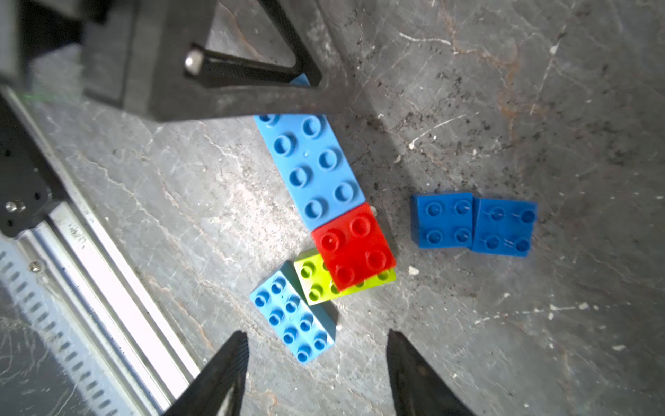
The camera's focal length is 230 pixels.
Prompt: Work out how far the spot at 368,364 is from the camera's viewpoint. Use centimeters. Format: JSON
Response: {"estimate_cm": 19}

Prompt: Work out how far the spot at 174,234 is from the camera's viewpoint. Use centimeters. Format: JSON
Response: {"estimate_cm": 19}

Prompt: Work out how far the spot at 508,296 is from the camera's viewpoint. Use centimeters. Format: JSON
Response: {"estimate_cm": 16}

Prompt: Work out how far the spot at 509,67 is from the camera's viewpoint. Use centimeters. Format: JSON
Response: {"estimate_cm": 14}

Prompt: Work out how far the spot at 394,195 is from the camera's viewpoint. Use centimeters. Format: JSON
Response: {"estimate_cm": 16}

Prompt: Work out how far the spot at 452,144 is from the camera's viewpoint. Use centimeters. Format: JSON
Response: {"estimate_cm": 16}

